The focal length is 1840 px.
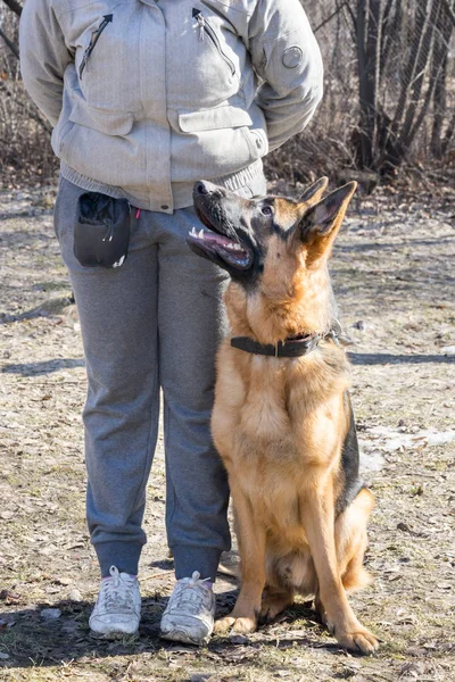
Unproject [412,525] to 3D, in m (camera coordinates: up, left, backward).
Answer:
(-0.86, -0.86, -8.52)

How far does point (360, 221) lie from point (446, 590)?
13.5 m

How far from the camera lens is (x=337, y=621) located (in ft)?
21.4

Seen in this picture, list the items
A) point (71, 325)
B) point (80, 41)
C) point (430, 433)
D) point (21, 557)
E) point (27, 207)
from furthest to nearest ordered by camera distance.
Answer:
point (27, 207) → point (71, 325) → point (430, 433) → point (21, 557) → point (80, 41)

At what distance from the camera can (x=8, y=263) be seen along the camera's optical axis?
57.7 feet

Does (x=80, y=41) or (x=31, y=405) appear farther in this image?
(x=31, y=405)

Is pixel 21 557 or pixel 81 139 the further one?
pixel 21 557

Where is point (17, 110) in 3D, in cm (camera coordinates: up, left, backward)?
(295, 269, -2353)

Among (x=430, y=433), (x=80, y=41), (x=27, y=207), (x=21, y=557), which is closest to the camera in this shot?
(x=80, y=41)

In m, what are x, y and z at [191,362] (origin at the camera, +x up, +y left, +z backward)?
(-0.07, 0.13, -6.55)

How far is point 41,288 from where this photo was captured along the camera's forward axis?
1606cm

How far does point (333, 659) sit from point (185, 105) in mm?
1963

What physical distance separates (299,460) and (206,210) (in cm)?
101

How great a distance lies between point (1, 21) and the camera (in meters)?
23.0

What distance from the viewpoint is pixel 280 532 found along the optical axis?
22.6 ft

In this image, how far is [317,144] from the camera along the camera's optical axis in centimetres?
2206

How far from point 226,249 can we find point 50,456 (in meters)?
3.85

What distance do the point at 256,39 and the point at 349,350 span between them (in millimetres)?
7487

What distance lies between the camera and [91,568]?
7.62 metres

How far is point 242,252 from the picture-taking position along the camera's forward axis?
20.7 feet

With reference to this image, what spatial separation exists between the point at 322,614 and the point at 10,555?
1.53 metres

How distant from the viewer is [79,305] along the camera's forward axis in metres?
6.48

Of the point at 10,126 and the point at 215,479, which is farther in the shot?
the point at 10,126
